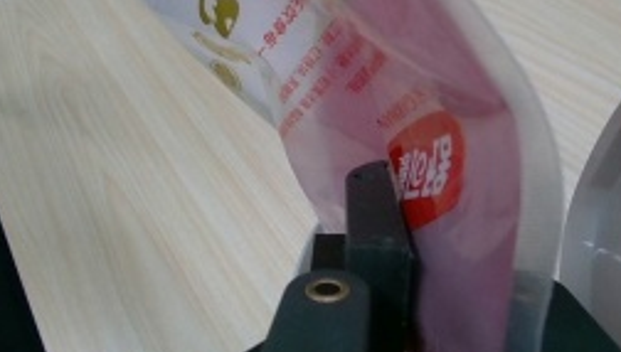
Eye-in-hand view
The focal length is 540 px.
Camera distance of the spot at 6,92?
around 42.9 cm
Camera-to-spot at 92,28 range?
around 46.1 cm
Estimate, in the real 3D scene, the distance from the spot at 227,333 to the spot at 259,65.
around 18.4 cm
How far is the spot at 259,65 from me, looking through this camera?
around 13.7 cm
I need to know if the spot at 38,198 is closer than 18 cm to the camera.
no
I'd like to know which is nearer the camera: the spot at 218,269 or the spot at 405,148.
the spot at 405,148
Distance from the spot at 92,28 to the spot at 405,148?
around 43.5 cm
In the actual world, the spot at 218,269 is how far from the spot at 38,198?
around 14.1 cm
